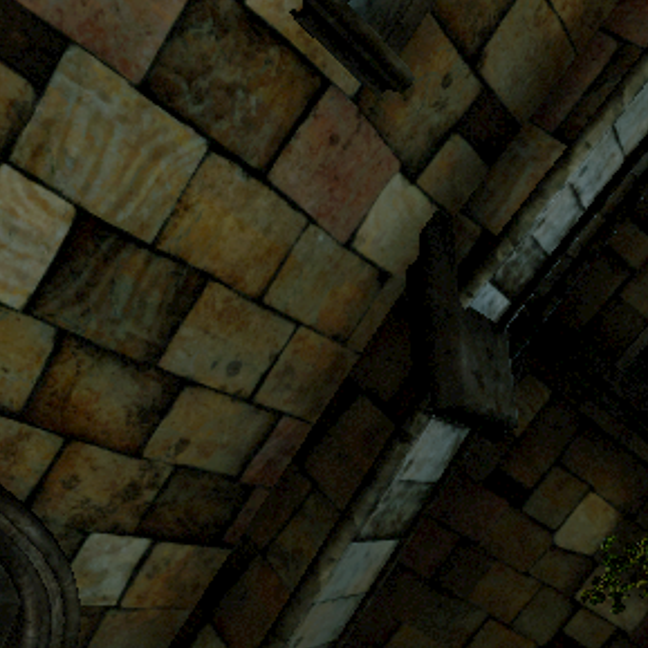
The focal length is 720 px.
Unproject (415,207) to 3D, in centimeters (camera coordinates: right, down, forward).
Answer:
(44, -53, 352)

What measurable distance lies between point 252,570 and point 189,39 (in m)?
2.60

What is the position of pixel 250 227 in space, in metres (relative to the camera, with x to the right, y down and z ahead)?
(-0.30, -0.37, 3.01)

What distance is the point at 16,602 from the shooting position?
3.42 meters

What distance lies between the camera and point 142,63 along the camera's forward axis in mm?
2596

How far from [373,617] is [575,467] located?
6.60 ft

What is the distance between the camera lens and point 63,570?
3107 millimetres

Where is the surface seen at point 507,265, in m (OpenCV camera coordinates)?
(0.93, -0.27, 3.70)

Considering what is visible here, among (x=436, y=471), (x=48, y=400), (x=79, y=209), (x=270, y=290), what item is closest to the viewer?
(x=79, y=209)

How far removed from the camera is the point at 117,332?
290 cm

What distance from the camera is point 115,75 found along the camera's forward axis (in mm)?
2573

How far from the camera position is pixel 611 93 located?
3.43 meters

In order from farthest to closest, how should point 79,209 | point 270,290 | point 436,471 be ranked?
1. point 436,471
2. point 270,290
3. point 79,209

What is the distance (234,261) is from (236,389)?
65 centimetres

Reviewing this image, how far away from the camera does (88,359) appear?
9.47ft

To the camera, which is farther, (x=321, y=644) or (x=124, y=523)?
(x=321, y=644)

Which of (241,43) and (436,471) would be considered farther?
(436,471)

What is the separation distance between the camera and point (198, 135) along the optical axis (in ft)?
9.07

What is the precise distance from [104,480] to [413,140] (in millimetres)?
2033

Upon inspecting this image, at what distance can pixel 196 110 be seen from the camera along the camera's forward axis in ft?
8.95

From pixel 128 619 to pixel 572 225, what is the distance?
3.18 m

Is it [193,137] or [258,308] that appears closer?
[193,137]

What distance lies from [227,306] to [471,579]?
3.66 meters
